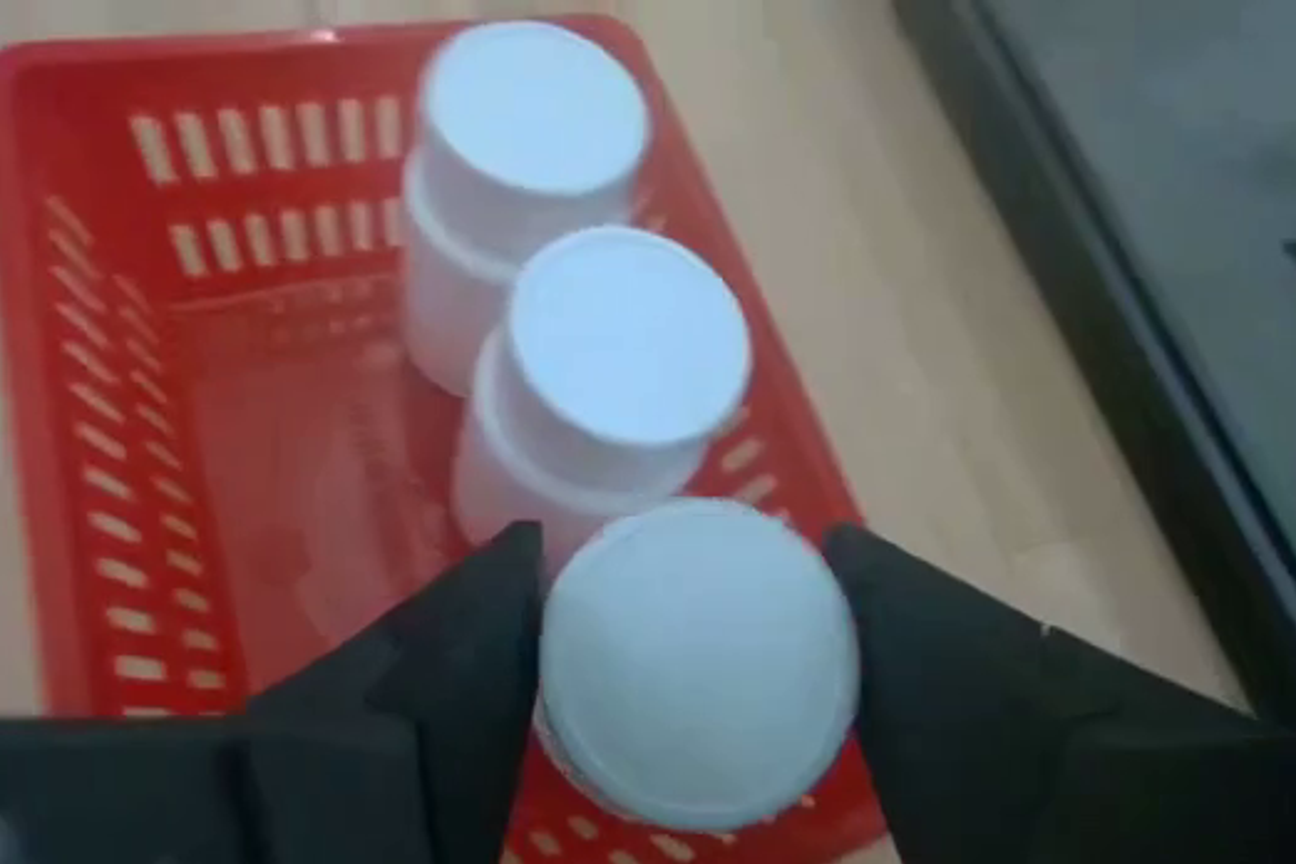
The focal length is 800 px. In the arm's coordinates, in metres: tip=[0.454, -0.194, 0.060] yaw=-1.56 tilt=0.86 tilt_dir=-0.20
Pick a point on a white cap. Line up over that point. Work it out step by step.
White cap: pixel (698, 634)
Where the gripper would land: (680, 582)
Gap right in the image ≈ -0.004 m
Gap up in the image ≈ -0.012 m
Image right, in the arm's axes = (cos(yaw), sin(yaw)) = (cos(-1.56), sin(-1.56)) = (0.011, -1.000)
Image up, in the arm's axes = (-sin(yaw), cos(yaw)) = (1.000, 0.011)
Move = gap right × image right + gap up × image up = -0.004 × (0.011, -1.000) + (-0.012) × (1.000, 0.011) = (-0.012, 0.004) m
Goal = tip + move = (0.454, -0.194) + (-0.012, 0.004) = (0.442, -0.190) m
Distance to move = √((-0.012)² + 0.004²) = 0.013 m
Lined up before the move (within 0.02 m)? 0.013 < 0.02, so yes
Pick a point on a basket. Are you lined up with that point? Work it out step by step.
Basket: pixel (237, 430)
Where the gripper would land: (680, 582)
Gap right in the image ≈ -0.075 m
Gap up in the image ≈ 0.045 m
Image right, in the arm's axes = (cos(yaw), sin(yaw)) = (cos(-1.56), sin(-1.56)) = (0.011, -1.000)
Image up, in the arm's axes = (-sin(yaw), cos(yaw)) = (1.000, 0.011)
Move = gap right × image right + gap up × image up = -0.075 × (0.011, -1.000) + 0.045 × (1.000, 0.011) = (0.044, 0.075) m
Goal = tip + move = (0.454, -0.194) + (0.044, 0.075) = (0.498, -0.119) m
Distance to move = √(0.044² + 0.075²) = 0.087 m
Lined up (within 0.02 m)? 0.087 ≥ 0.02, so no
